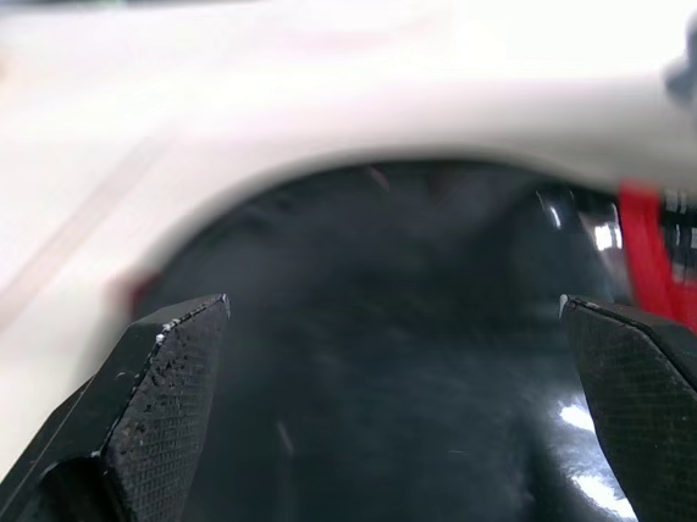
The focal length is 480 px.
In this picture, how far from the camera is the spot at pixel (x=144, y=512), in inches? 2.4 inches or so.
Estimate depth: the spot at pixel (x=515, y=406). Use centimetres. Maybe 11.8 centimetres.
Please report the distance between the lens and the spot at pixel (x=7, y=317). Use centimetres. Approximately 17.9 centimetres.
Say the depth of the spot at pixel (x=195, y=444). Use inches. It's about 3.1 inches away.
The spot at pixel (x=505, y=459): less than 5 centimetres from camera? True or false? False.
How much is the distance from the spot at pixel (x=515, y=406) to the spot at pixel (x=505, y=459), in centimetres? It comes to 1.4 centimetres.
